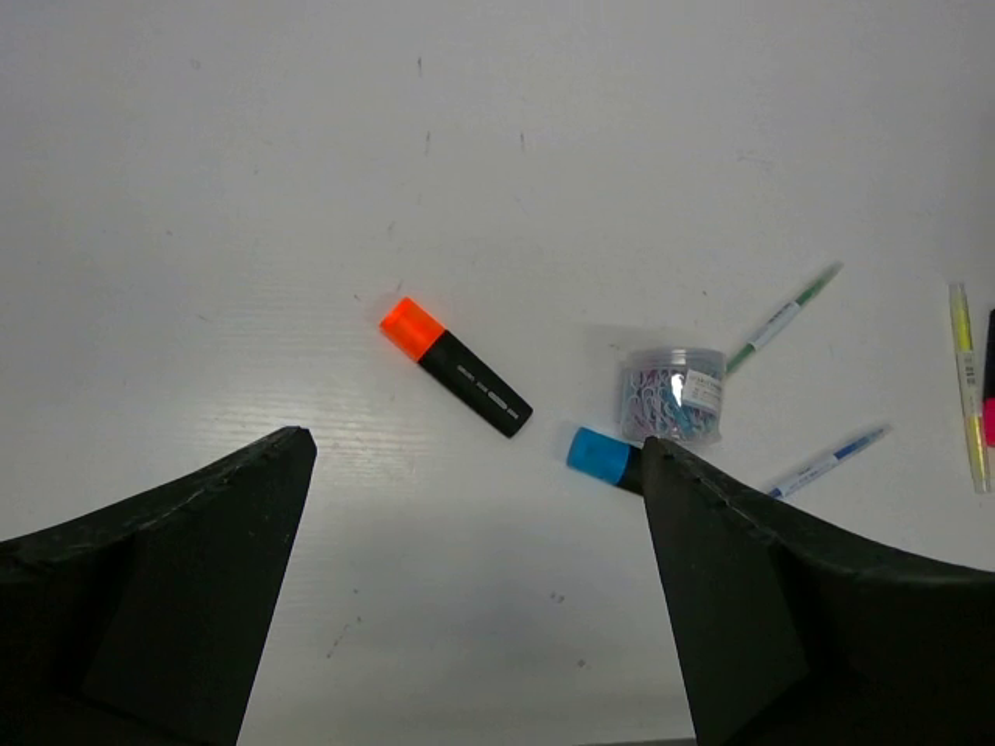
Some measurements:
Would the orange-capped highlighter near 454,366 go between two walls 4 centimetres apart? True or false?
True
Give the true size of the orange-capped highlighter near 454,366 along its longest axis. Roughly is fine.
About 10 centimetres
